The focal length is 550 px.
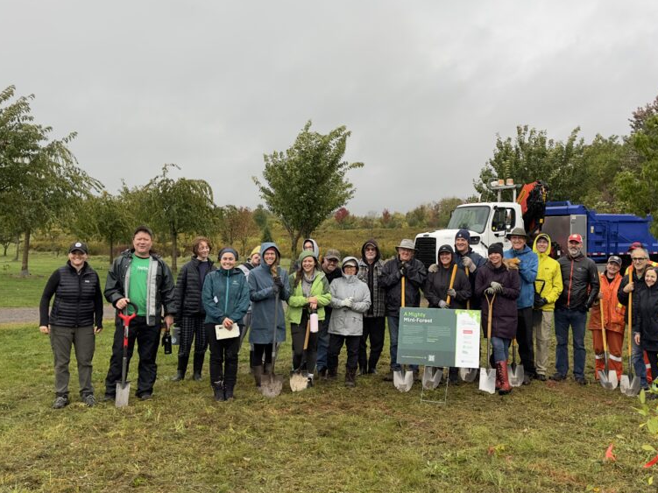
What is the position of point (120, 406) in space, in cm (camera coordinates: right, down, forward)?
(-225, 174, 614)

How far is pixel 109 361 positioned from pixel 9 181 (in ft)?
47.5

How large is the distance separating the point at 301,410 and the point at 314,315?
1.14 meters

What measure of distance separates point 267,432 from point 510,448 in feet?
7.47

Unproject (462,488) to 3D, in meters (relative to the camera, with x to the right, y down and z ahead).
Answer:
(1.00, 1.81, 4.06)

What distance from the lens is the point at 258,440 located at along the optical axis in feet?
16.9

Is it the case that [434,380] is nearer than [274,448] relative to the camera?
No

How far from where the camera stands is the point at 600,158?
41.0 metres

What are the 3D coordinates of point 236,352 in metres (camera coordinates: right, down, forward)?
(-1.06, 1.23, 6.44)

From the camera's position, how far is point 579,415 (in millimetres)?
5638

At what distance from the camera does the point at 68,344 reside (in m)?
6.25

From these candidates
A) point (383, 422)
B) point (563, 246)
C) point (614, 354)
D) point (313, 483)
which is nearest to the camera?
point (313, 483)

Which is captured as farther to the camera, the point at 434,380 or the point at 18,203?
the point at 18,203

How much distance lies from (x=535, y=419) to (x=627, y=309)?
1997mm

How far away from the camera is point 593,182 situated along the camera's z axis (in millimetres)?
29677

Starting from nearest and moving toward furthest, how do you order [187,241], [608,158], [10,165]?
1. [10,165]
2. [187,241]
3. [608,158]

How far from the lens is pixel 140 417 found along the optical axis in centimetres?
584

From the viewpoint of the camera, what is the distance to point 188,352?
7.38 meters

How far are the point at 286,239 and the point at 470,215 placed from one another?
2560 centimetres

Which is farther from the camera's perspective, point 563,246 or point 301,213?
point 301,213

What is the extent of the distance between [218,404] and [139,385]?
1.03 meters

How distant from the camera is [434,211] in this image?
43.0 metres

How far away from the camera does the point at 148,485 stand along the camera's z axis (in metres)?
4.28
